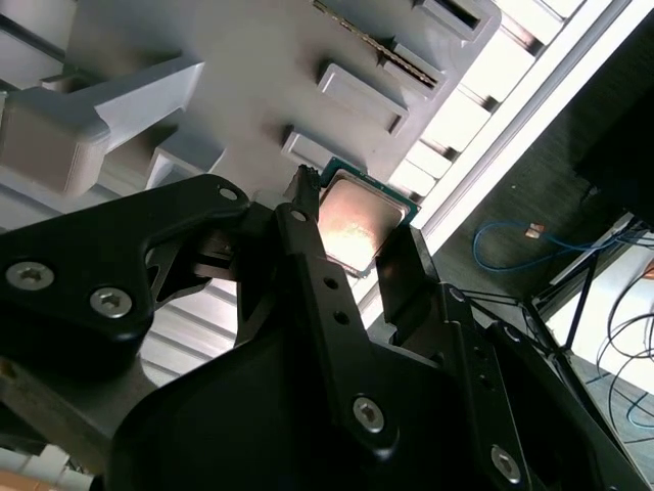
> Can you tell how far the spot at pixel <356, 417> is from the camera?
0.063 m
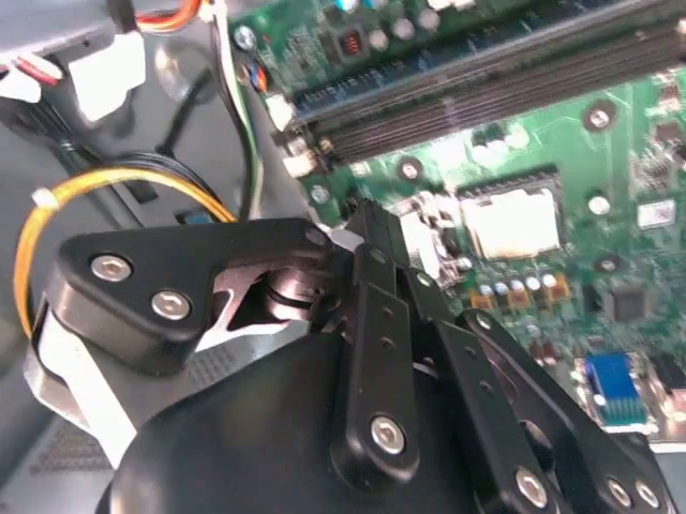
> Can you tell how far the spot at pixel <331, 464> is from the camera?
0.064 m
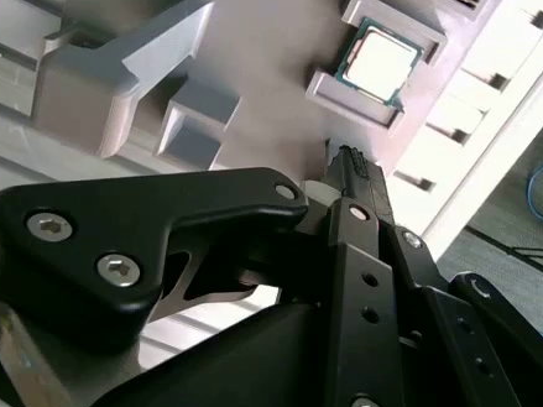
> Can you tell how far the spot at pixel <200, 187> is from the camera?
0.105 m
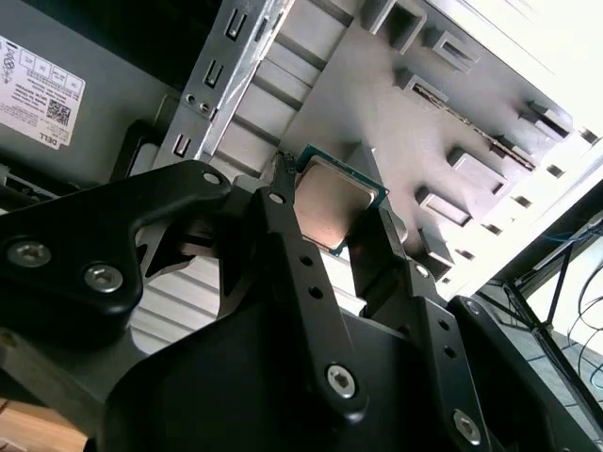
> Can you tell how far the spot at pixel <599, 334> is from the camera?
1.493 m
